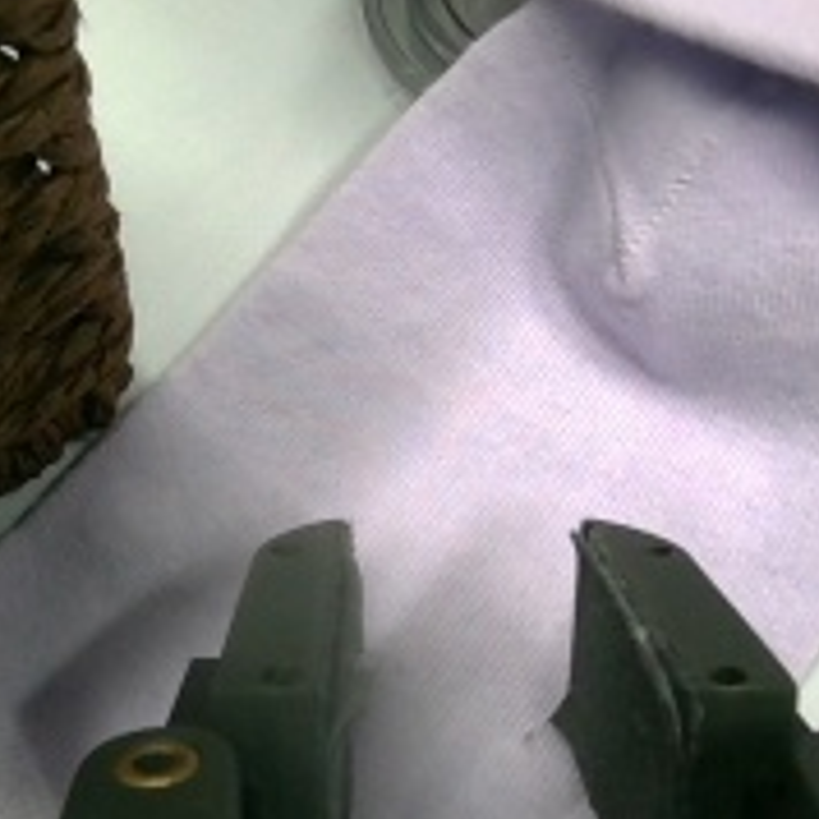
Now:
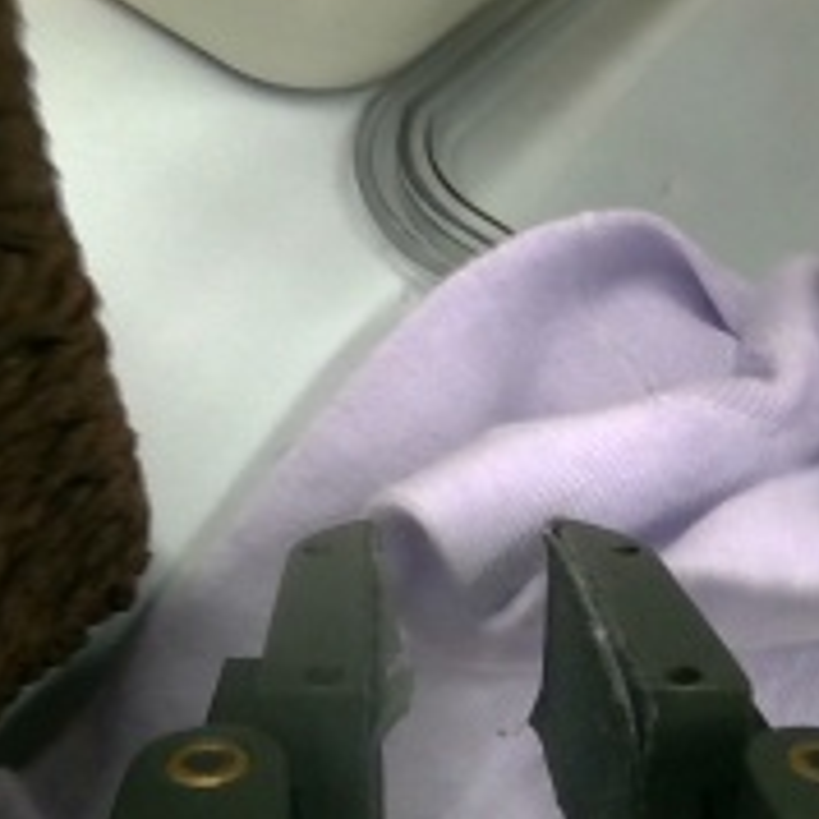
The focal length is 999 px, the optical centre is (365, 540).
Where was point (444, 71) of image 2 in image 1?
out of view
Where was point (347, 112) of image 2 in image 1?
out of view
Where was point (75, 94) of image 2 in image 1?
out of view
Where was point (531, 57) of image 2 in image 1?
out of view
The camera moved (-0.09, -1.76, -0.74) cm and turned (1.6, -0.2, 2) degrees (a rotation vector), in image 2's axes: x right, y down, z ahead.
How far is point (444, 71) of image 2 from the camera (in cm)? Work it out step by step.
In image 1: out of view, so can't triangulate
Depth by eye ~ 17.8 cm
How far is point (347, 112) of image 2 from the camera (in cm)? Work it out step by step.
In image 1: out of view, so can't triangulate
Depth by eye ~ 17.3 cm
